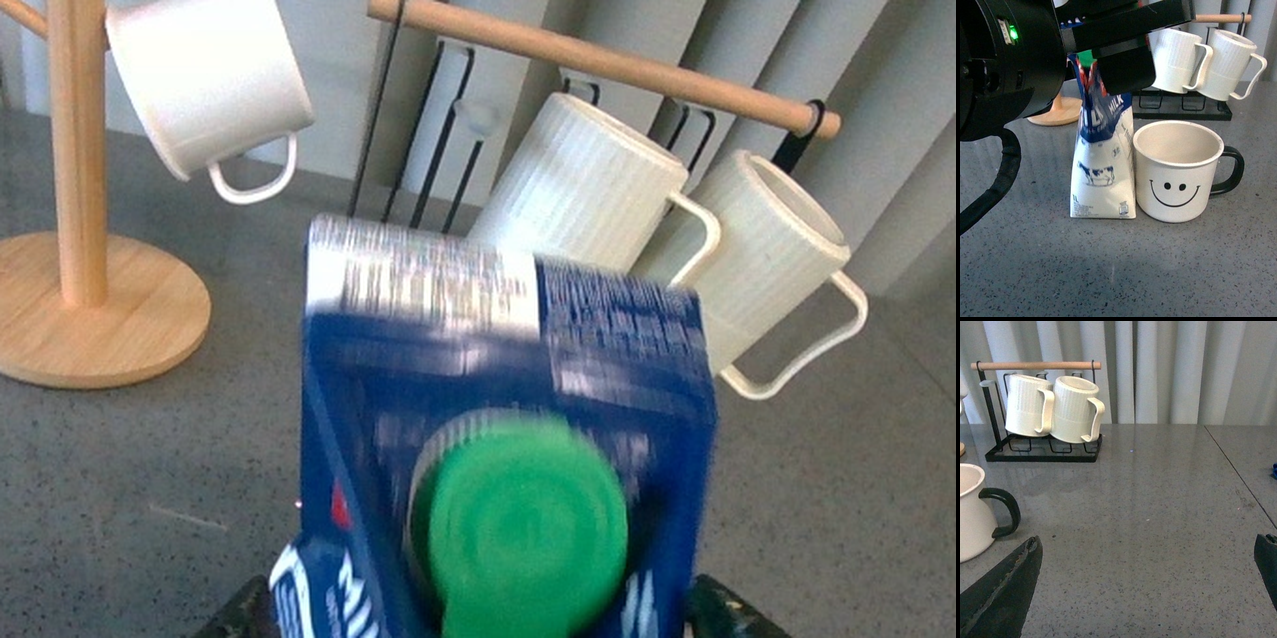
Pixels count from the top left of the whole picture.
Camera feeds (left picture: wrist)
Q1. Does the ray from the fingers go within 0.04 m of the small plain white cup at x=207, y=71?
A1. no

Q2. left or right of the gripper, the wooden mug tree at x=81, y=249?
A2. left

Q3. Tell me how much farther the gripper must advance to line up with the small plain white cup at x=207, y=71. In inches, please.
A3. 9.9 in

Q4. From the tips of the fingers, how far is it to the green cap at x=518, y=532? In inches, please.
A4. 0.6 in

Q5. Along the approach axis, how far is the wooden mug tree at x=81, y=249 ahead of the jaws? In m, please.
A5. 0.282 m

